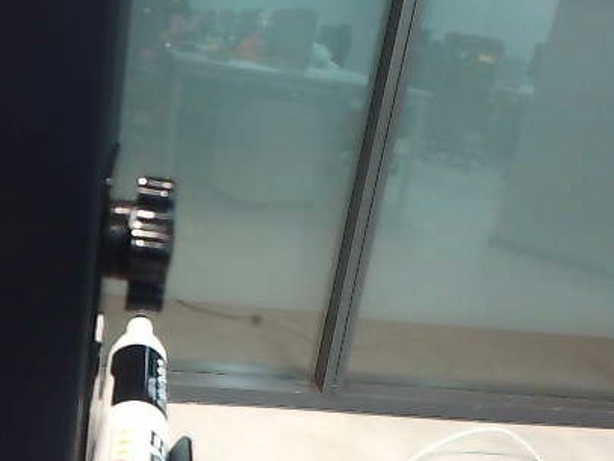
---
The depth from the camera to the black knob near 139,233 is 0.1 m.
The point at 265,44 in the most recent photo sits 1.5 m from the camera.
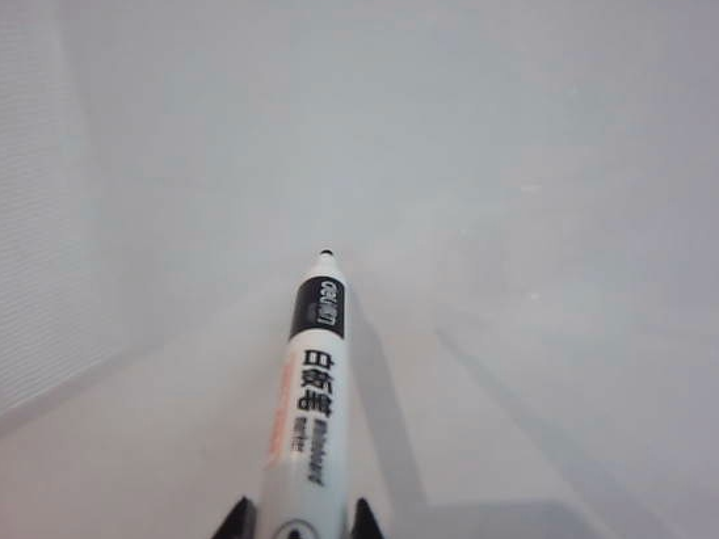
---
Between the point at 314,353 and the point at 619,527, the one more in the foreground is the point at 314,353.
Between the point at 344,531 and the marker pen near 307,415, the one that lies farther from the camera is the marker pen near 307,415.
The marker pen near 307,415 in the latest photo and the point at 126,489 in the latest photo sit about 0.3 m from each other.
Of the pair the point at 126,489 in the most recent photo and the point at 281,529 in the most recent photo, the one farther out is the point at 126,489 in the most recent photo.
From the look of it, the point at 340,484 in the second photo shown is 0.1 m from the camera.
